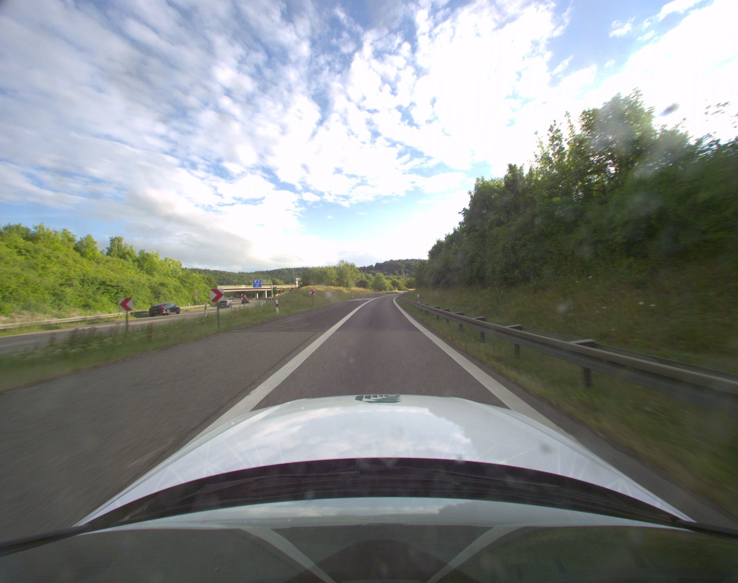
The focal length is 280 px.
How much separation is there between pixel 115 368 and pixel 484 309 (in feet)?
47.0

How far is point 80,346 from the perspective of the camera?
8.13 m

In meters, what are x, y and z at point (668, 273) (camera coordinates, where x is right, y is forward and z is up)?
(8.91, 8.36, 0.47)

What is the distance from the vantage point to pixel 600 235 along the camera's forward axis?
10.6 meters

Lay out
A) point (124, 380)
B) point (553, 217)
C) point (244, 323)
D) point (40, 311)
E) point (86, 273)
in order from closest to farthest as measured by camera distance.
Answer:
1. point (124, 380)
2. point (244, 323)
3. point (553, 217)
4. point (40, 311)
5. point (86, 273)

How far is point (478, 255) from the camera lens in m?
20.9

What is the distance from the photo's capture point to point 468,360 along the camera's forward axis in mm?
5969

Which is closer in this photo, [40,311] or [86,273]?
[40,311]

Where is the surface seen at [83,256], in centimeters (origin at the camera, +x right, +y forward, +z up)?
(-5051, 4794, 574)

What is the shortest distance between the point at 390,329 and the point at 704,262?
31.5 ft

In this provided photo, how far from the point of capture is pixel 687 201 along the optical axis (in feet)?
27.6

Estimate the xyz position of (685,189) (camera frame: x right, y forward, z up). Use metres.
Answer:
(9.78, 8.69, 3.11)

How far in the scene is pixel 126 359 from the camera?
6.45 m

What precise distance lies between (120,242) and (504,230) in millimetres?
76380

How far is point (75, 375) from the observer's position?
17.4ft

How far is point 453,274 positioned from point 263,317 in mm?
22974

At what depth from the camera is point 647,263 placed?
31.2ft

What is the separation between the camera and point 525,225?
56.7ft

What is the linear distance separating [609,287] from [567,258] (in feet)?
14.2

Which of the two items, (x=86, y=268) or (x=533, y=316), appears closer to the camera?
(x=533, y=316)

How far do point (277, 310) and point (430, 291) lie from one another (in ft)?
78.8

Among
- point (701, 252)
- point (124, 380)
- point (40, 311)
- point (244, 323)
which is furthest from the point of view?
point (40, 311)

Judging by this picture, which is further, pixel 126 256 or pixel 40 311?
pixel 126 256
